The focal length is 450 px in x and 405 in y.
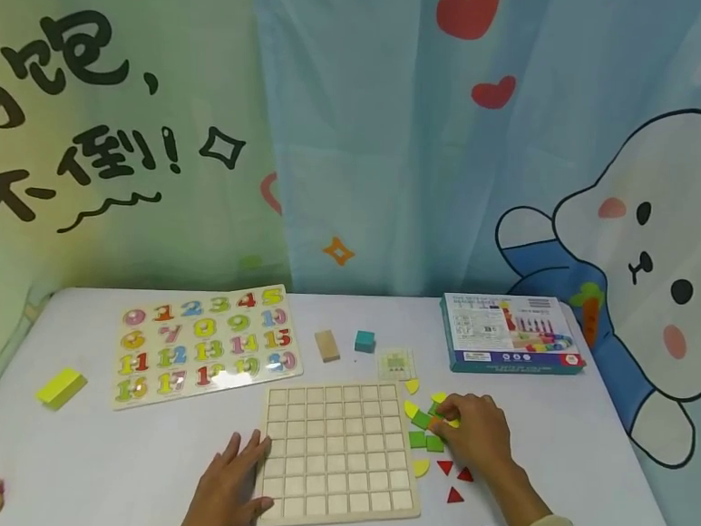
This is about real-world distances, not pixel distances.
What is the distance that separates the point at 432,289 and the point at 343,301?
195mm

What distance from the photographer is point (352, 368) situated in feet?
2.433

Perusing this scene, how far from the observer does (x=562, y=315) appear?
0.799 meters

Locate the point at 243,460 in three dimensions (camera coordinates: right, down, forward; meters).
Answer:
(-0.145, 0.299, 0.604)

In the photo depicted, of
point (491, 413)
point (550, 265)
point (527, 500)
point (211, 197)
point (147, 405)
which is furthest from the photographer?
point (550, 265)

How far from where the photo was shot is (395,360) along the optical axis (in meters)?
0.760

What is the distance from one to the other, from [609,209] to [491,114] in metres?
0.267

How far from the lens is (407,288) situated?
910mm

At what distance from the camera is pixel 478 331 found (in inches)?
30.36

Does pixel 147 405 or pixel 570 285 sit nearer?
pixel 147 405

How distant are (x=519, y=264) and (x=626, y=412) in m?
0.332

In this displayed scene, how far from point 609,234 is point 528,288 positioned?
8.21 inches

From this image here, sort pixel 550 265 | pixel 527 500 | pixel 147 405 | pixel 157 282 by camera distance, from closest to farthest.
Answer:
pixel 527 500 < pixel 147 405 < pixel 550 265 < pixel 157 282

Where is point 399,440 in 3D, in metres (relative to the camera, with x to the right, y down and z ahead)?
(0.073, 0.294, 0.654)

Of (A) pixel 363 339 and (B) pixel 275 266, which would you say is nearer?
(A) pixel 363 339

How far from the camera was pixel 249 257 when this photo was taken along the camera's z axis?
0.891 metres

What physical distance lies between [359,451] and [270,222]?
451 millimetres

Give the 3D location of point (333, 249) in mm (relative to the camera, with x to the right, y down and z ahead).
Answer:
(-31, -27, 815)

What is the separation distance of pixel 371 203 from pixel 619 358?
0.493 m

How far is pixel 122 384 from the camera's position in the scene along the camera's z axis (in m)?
0.697

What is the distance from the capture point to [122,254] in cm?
85.2

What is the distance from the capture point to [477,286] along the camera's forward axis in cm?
92.0

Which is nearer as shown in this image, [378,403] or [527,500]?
[527,500]
